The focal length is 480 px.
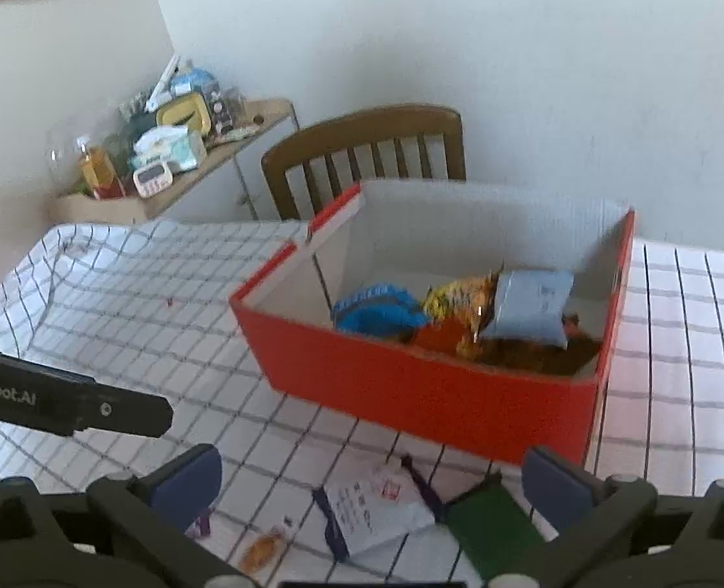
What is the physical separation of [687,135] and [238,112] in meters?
1.181

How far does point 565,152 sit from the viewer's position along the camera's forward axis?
109.4 cm

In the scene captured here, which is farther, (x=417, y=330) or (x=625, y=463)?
(x=417, y=330)

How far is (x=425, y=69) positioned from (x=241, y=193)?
542 mm

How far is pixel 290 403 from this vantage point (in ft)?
1.380

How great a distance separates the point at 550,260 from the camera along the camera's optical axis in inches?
17.21

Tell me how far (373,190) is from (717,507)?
462mm

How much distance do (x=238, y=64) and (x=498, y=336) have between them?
1244 millimetres

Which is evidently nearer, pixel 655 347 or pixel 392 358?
pixel 392 358

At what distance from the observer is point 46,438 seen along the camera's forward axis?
451 mm

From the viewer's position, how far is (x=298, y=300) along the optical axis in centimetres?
44.6

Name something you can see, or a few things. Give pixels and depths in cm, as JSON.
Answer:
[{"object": "small orange snack", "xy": [262, 550], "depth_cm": 29.8}, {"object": "red box", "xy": [430, 389], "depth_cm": 30.0}, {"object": "green packet", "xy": [491, 528], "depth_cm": 27.5}, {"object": "side shelf", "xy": [214, 159], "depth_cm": 103.8}]

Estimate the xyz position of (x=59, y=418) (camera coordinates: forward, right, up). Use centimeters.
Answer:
(14.7, -11.1, -4.3)

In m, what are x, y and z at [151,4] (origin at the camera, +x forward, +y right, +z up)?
(1.142, -0.623, 0.872)

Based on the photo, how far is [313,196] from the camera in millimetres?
1107

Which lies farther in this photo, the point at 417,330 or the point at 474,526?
the point at 417,330

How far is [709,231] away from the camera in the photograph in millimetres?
1042

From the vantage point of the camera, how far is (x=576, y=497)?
0.291ft
